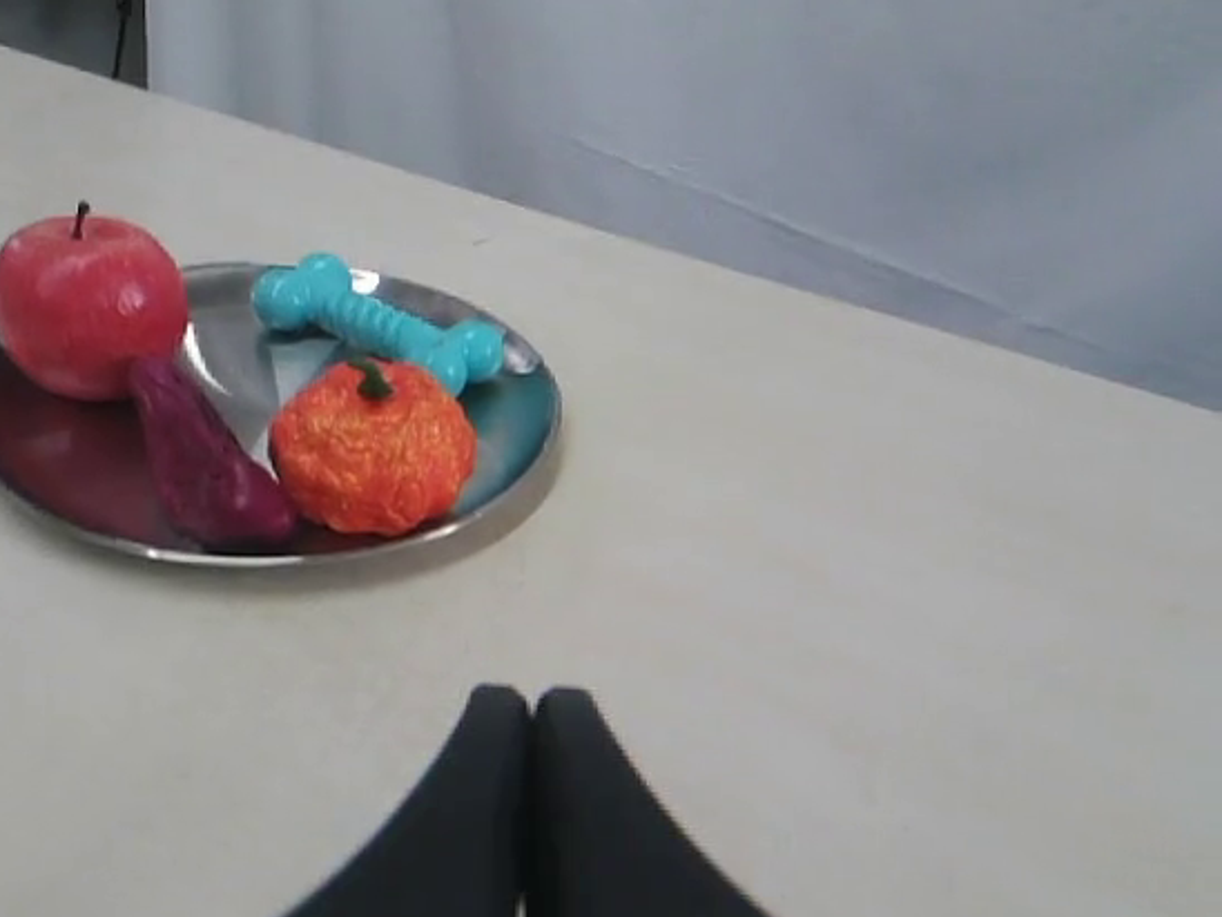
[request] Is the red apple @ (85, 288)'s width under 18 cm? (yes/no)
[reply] Yes
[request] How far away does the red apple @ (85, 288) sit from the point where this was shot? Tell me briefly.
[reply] Depth: 46.3 cm.
